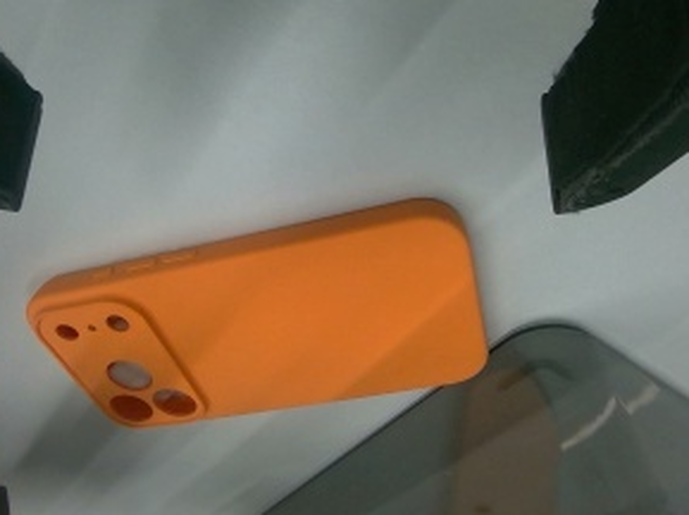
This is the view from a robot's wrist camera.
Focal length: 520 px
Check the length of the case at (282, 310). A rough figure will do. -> 15 centimetres
